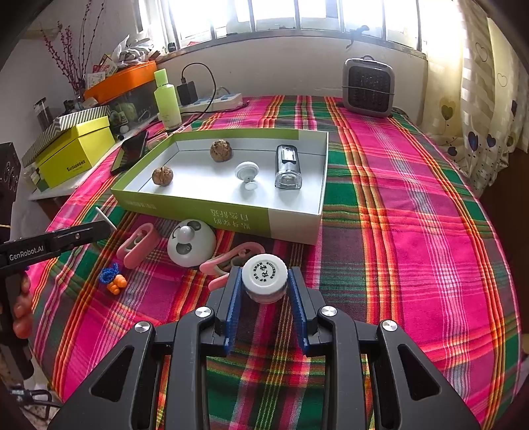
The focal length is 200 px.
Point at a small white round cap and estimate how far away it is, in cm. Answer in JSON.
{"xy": [265, 272], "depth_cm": 11.4}
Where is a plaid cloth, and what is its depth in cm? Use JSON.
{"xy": [408, 248], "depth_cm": 14.5}
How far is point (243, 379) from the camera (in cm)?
9.8
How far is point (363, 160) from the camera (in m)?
0.24
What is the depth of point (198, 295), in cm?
14.3
